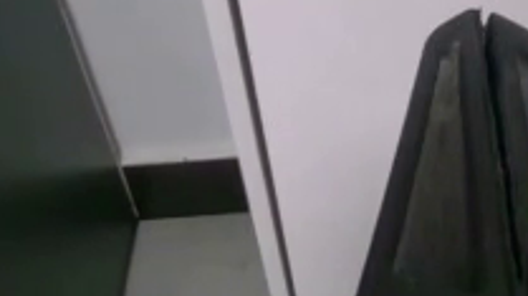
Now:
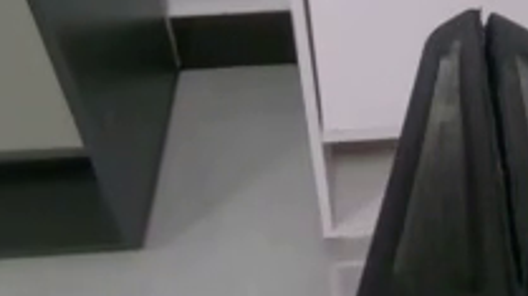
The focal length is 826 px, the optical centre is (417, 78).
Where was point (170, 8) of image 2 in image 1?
[122, 156]
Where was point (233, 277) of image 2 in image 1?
out of view
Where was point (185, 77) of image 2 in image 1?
[146, 229]
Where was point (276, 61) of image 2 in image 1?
hidden
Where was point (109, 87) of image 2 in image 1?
out of view
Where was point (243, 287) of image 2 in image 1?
out of view
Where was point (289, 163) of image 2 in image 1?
out of view
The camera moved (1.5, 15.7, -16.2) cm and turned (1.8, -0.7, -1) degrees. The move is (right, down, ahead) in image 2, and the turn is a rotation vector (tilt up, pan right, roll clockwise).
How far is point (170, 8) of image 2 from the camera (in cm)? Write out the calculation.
In image 1: (122, 156)
Lens distortion: small
Without the rotation = (122, 156) rotated by (-1.8, 0.7, 1) degrees = (131, 177)
Parallax in y = 177 − 8 = 169 px
Pixels from centre = 177 − 78 = 99 px
Depth = (focal length × move down − pixels from centre × move ahead) / parallax = (826 × 15.7 − 99 × (-16.2)) / 169 = (12968.2 − (-1603.8)) / 169 = 14572 / 169 = 86.2 cm
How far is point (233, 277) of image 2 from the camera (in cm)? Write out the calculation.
In image 1: out of view, so can't triangulate
Depth ≈ 70.5 cm
